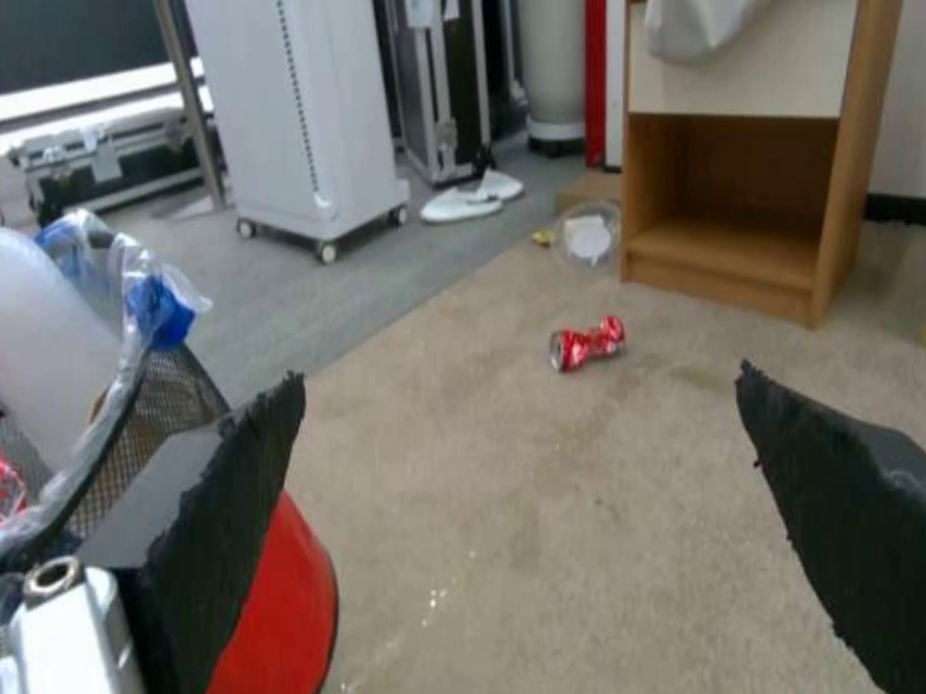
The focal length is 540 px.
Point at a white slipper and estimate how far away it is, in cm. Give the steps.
Position in the image: (453, 206)
Edges: (421, 210), (496, 197)
Size in the image = sqrt((496 - 421)**2 + (210 - 197)**2) = 76 px
Actual size ~ 24.7 cm
Depth = focal length * actual size / size in the image = 540 * 24.7 / 76 = 175.5 cm
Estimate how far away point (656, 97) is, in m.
1.012
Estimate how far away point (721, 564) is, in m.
0.630
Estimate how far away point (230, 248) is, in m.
1.791
